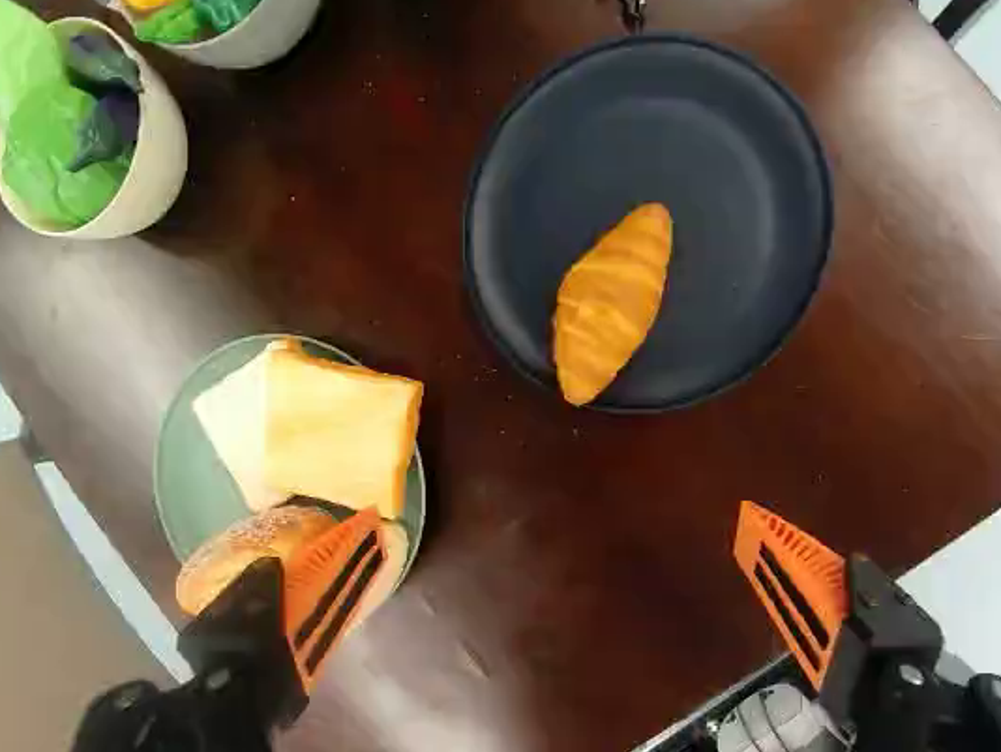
What width must the gripper clear to close on the croissant @ (612, 302)?

6.6 cm.

How far is the pale green plate @ (177, 456) away from the round black plate @ (748, 169)?

52.2 cm.

Which is farther away in this picture, the pale green plate @ (177, 456) or the round black plate @ (748, 169)?

The pale green plate.

How long is the croissant @ (612, 302), measured along its longest visible side?

14.2 cm.

